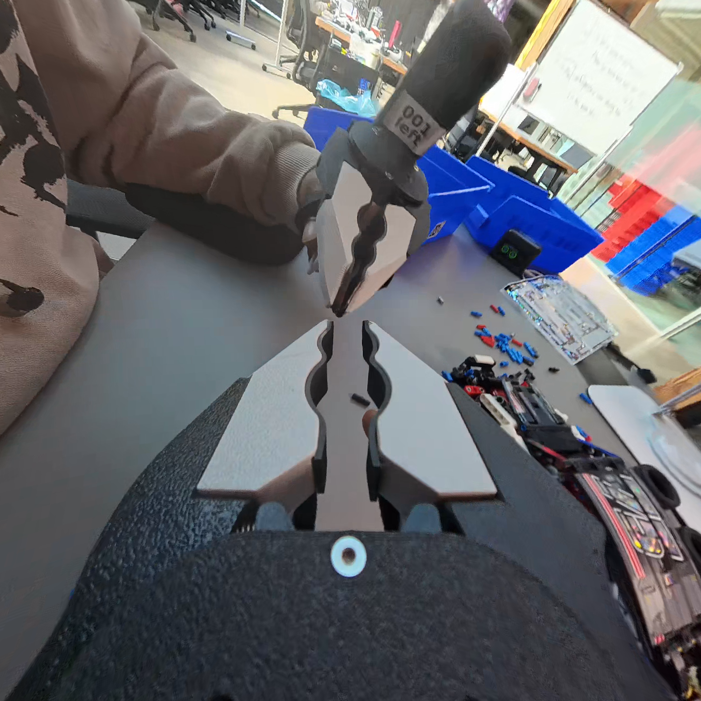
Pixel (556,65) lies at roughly 2.16 m from the camera.
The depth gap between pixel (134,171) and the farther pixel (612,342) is 0.26 m.
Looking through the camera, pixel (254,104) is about 2.73 m away.
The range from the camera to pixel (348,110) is 2.17 m.
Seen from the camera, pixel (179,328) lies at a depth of 0.23 m.
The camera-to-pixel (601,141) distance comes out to 2.44 m.
